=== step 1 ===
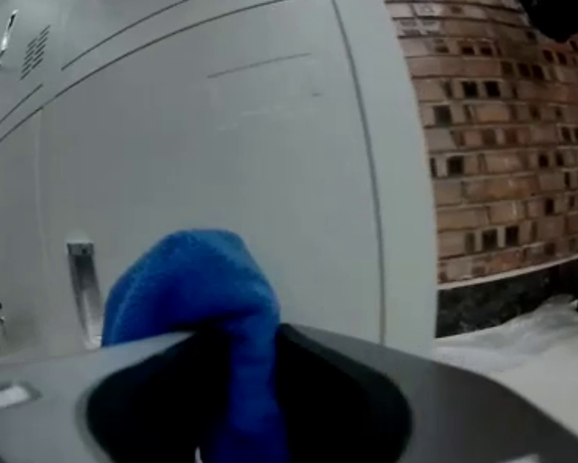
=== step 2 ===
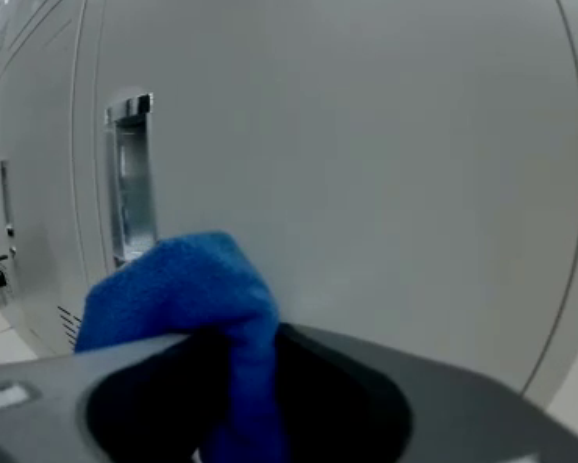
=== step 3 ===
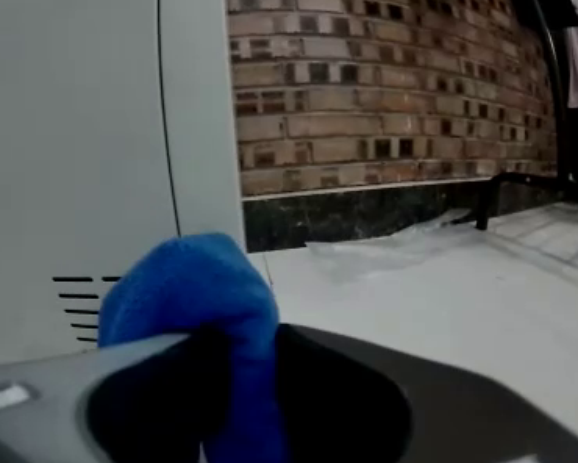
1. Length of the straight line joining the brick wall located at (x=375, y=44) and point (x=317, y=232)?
~48.6 centimetres
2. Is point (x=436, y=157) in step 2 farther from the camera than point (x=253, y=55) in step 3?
no
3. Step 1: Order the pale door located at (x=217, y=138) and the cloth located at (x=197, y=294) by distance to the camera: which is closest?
the cloth
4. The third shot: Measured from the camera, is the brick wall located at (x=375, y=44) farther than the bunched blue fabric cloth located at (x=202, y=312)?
yes
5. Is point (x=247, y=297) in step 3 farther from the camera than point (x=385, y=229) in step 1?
no
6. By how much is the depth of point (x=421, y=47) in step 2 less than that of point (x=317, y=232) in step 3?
48.7 centimetres
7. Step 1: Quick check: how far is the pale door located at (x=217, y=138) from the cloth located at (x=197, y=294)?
~9.3 centimetres
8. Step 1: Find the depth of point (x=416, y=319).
~13.0 centimetres
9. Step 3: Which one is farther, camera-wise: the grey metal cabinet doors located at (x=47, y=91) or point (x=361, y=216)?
point (x=361, y=216)
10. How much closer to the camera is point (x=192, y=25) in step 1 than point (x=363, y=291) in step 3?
26.6 centimetres
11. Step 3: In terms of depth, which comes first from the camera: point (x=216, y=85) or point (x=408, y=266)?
point (x=216, y=85)
